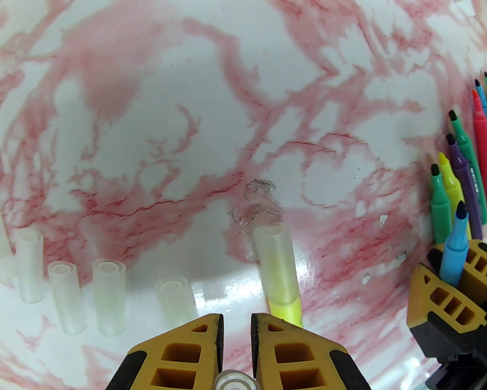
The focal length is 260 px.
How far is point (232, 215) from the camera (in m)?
0.109
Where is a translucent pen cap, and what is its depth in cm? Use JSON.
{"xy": [63, 274], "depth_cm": 9.9}
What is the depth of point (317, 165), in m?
0.112
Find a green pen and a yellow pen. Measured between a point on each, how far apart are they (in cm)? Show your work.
Green pen: at (440, 202), depth ≈ 12.2 cm
Yellow pen: at (272, 238), depth ≈ 10.8 cm
Gap across the image ≈ 11.4 cm
Depth gap = 12.2 − 10.8 = 1.4 cm
Total distance = √(gap across the image² + depth gap²) = √(11.4² + 1.4²) = 11.5 cm
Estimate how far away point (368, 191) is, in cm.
12.0
